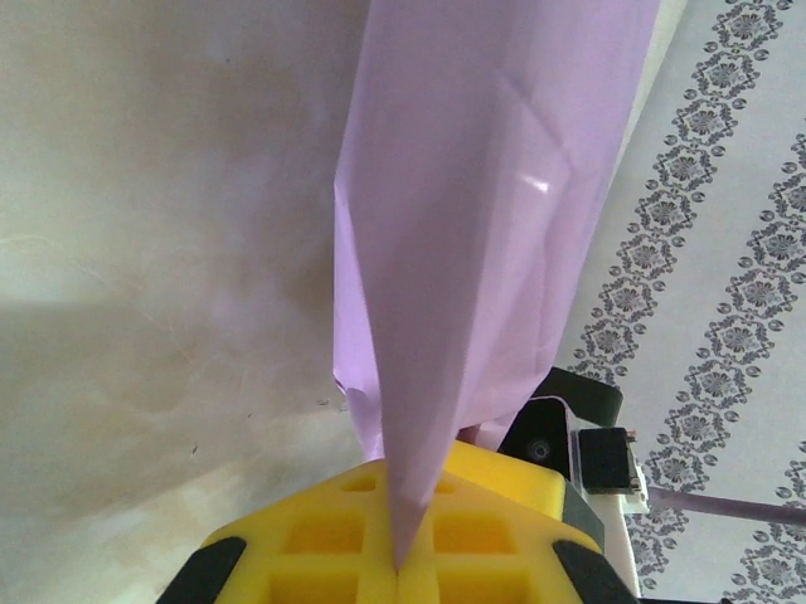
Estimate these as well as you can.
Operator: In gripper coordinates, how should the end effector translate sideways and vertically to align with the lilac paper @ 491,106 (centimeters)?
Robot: Right 1.3 centimeters; up 6.7 centimeters.
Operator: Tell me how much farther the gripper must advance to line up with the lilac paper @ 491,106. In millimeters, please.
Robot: About 7 millimeters.
